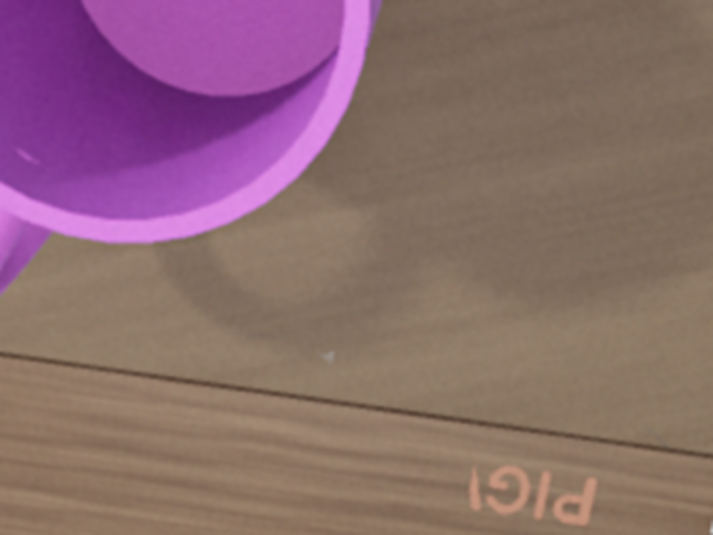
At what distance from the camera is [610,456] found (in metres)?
0.25

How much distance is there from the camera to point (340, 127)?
0.741 ft

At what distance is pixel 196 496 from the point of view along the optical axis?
25.7cm

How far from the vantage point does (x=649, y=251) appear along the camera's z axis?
0.23m

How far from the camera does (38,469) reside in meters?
0.26

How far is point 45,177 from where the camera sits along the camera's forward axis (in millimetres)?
157
